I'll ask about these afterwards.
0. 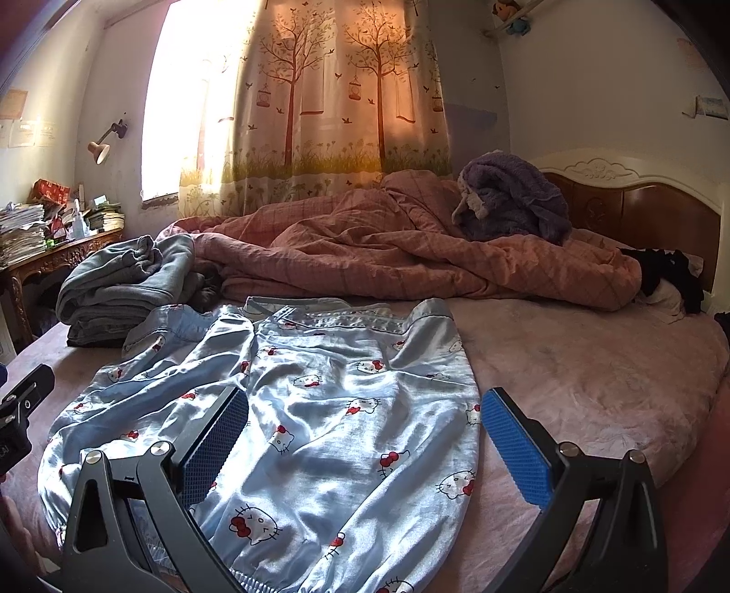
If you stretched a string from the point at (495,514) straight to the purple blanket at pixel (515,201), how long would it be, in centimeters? 80.4 cm.
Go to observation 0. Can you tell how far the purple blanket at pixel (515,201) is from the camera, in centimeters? 70.0 cm.
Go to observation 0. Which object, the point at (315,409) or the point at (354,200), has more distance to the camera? The point at (354,200).
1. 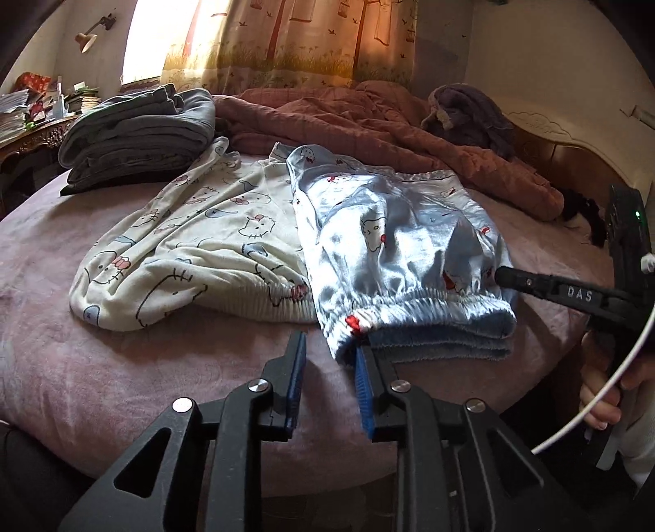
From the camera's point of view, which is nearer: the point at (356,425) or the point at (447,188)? The point at (356,425).
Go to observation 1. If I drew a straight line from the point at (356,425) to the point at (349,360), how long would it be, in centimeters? 3.3 cm.
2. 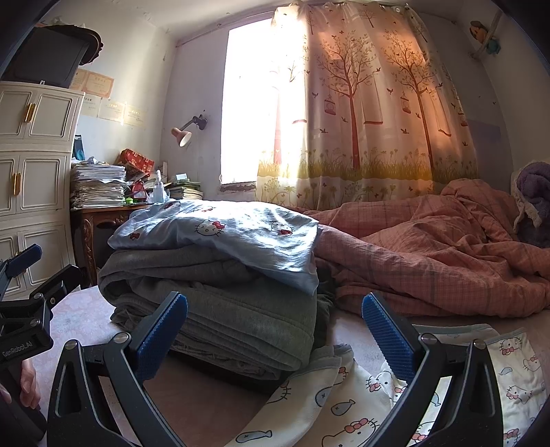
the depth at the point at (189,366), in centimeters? 20.7 cm.
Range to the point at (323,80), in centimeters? 108.8 cm.
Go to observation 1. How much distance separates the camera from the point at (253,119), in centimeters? 49.3 cm.
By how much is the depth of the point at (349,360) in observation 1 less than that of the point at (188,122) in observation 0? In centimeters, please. 89.7 cm.
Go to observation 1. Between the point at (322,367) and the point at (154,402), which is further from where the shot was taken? The point at (322,367).
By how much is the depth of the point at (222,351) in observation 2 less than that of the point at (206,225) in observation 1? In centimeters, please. 2.8 cm.
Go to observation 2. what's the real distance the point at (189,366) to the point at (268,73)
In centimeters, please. 157.2 cm.
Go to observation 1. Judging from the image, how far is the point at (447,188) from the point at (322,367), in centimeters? 39.4 cm.
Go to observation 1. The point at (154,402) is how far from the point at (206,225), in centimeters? 16.3 cm.
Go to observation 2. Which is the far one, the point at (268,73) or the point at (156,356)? The point at (268,73).
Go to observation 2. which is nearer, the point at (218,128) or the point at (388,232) The point at (388,232).
